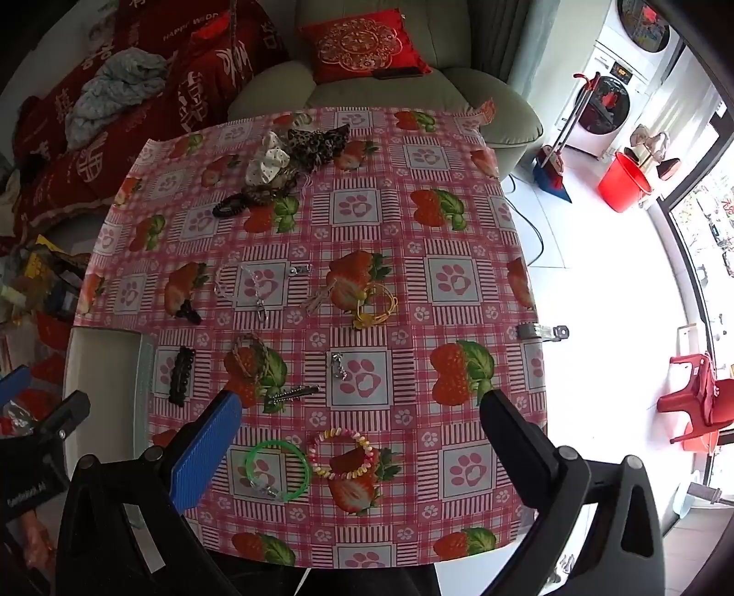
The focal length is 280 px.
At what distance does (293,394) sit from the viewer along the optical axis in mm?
300

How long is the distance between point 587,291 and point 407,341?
1.16m

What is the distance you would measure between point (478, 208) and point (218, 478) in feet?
1.73

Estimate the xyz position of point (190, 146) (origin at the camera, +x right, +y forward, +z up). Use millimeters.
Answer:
(-378, 463, 371)

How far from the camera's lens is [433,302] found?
1.121 feet

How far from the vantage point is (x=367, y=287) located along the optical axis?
34.9 centimetres

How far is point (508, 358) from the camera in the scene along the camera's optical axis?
0.32m

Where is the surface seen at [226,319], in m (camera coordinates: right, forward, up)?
(-0.172, 0.337, -0.009)

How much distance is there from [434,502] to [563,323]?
0.99 m

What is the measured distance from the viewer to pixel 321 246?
0.37 m

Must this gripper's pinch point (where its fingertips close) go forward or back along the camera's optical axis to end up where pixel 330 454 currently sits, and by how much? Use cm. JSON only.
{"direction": "forward", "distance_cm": 15.7}

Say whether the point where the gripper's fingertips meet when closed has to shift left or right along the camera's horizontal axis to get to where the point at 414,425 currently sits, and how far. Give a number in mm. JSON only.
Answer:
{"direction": "right", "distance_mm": 60}

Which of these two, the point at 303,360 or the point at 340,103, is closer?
the point at 303,360

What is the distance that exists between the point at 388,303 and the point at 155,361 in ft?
1.09

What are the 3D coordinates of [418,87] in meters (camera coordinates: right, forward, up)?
(0.182, 0.651, 0.696)

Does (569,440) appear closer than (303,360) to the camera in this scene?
No

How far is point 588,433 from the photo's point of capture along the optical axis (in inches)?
30.18

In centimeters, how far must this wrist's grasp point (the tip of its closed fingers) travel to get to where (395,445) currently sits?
19.9

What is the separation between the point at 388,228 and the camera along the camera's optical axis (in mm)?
374

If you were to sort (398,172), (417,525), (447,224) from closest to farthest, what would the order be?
(417,525)
(447,224)
(398,172)

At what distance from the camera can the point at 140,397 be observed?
277mm

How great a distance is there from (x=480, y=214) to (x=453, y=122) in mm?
262

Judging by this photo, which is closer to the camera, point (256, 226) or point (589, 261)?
point (256, 226)

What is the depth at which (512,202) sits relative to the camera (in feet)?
3.62

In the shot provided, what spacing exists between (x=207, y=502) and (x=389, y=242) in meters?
0.42

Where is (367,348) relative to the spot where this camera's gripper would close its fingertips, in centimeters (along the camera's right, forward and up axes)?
(0.8, 19.5, -0.5)

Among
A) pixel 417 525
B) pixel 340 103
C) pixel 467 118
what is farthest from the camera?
pixel 340 103
